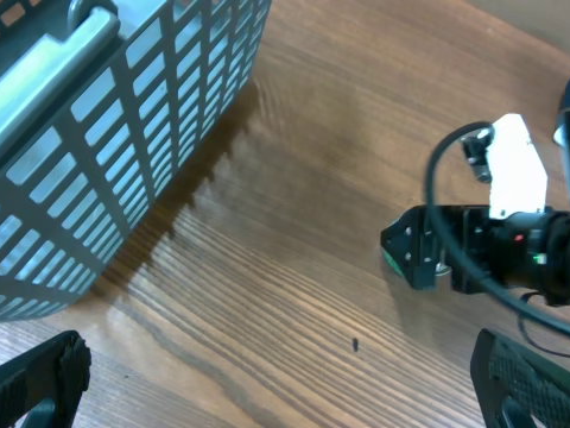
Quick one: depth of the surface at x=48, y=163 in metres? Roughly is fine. 0.16
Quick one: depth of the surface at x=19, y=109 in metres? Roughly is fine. 0.11
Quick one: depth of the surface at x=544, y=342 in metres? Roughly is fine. 0.42
